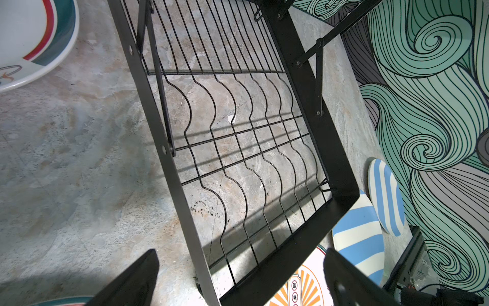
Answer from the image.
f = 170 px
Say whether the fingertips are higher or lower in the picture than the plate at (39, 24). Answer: lower
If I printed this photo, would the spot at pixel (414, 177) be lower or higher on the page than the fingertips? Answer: higher
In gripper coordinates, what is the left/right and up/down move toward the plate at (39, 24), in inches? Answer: 7.7 in left and 4.7 in up
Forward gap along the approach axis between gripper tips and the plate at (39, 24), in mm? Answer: 142 mm
